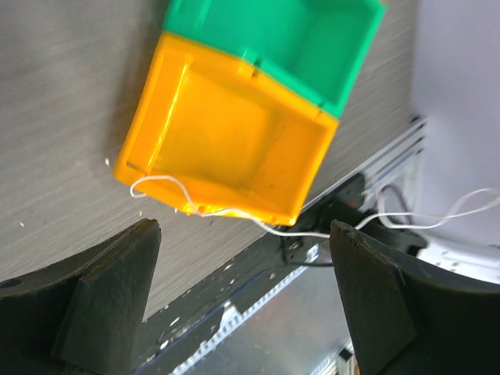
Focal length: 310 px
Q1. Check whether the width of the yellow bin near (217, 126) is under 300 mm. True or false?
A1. True

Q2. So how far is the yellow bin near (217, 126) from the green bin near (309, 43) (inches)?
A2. I get 5.7 in.

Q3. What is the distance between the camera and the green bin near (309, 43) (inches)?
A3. The green bin near (309, 43) sits about 13.6 in away.

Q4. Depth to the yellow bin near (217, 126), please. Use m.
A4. 0.318 m from the camera.

